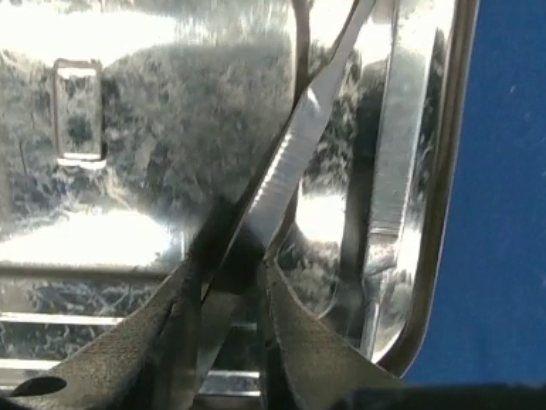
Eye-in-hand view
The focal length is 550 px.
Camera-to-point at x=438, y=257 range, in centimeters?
14.9 cm.

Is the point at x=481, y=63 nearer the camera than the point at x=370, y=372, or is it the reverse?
The point at x=370, y=372.

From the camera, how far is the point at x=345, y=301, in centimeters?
15.6 cm.

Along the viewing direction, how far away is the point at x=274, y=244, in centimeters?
14.8 cm.

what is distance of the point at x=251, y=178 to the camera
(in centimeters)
14.5 cm.

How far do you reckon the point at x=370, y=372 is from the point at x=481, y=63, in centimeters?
9.4 cm.

